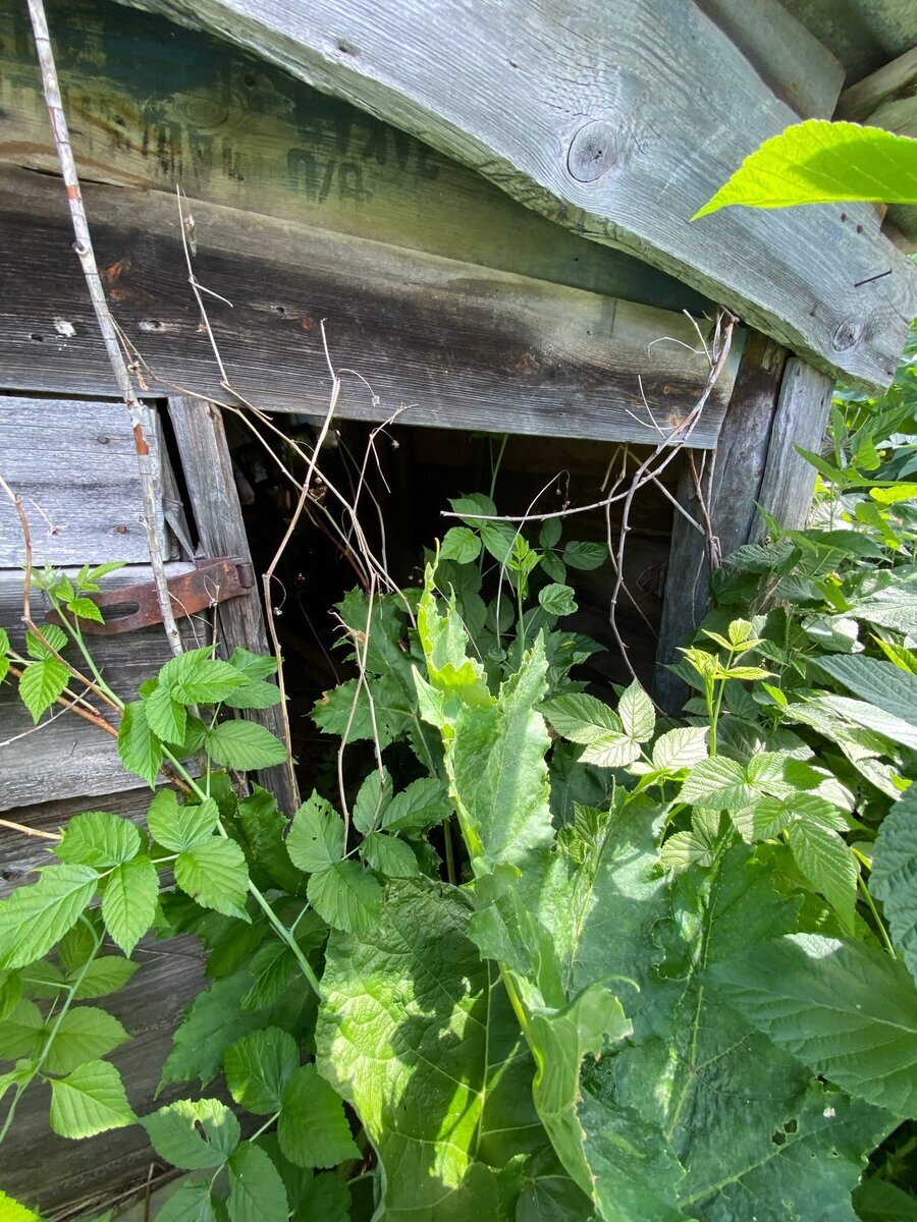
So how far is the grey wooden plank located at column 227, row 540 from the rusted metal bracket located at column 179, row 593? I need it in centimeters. Roughly 10.8 centimeters
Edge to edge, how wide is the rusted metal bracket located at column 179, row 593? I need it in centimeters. Roughly 5.3 centimeters
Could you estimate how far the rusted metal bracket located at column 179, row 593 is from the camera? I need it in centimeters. Roughly 95.7 centimeters
